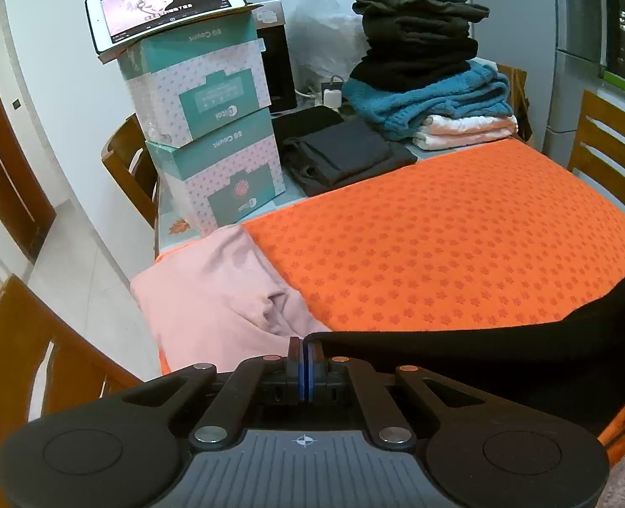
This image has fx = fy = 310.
Find the distance between pixel (266, 231) and the camera. Tell me briefly. -> Around 443 millimetres.
If you measured from the camera, would pixel (564, 208) or pixel (202, 310) be closer? Tell me briefly. -> It looks like pixel (202, 310) is nearer.
which is deeper pixel (320, 256) or pixel (310, 187)
Tell me briefly. -> Pixel (310, 187) is further.
Tell me the distance from the camera to pixel (406, 462). Tell me briefly. -> Its depth is about 50 millimetres.
Estimate how far from the lens pixel (534, 317) is. Tell me briefly. -> About 279 millimetres from the camera.
Please compute the straight-line distance between pixel (266, 231) and pixel (202, 310). Tell me briefly. -> Approximately 184 millimetres.
